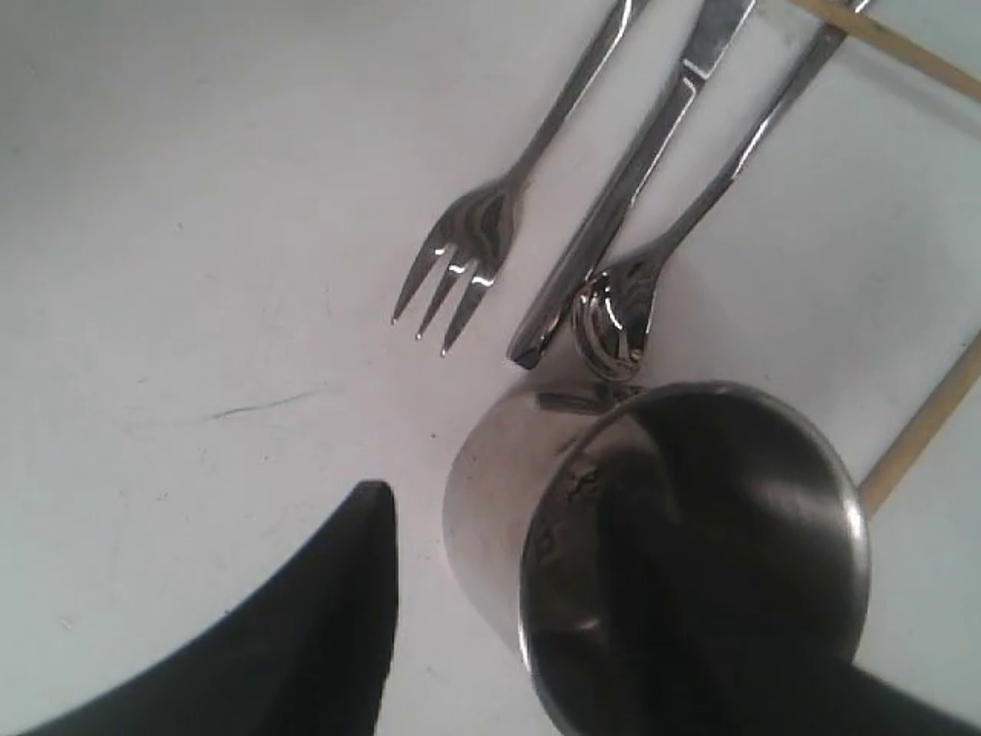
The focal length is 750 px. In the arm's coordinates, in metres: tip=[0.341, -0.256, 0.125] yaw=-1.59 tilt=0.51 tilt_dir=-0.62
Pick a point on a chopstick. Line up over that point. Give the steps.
Chopstick: pixel (908, 52)
Going straight down, the gripper lands at: (388, 466)
Error right in the picture ≈ 0.183 m
Error up in the picture ≈ 0.142 m
Picture right, in the arm's axes = (cos(yaw), sin(yaw)) = (cos(-1.59), sin(-1.59)) = (-0.019, -1.000)
Picture up, in the arm's axes = (-sin(yaw), cos(yaw)) = (1.000, -0.019)
Move = error right × picture right + error up × picture up = 0.183 × (-0.019, -1.000) + 0.142 × (1.000, -0.019) = (0.139, -0.186) m
New position = tip + move = (0.341, -0.256) + (0.139, -0.186) = (0.480, -0.442) m
Length of the move = √(0.139² + (-0.186)²) = 0.232 m
Already lined up (within 0.02 m)? 0.232 ≥ 0.02, so no
